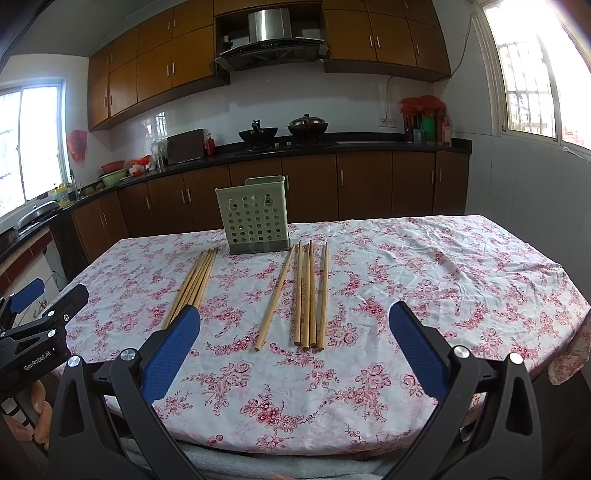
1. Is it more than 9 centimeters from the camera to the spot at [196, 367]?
yes
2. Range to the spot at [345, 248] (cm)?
45.2 centimeters
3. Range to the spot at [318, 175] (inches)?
60.1 inches
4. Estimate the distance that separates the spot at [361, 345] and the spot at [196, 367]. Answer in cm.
19.5 centimeters
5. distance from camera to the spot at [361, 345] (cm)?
23.7 centimeters
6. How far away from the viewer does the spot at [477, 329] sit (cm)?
21.4 centimeters
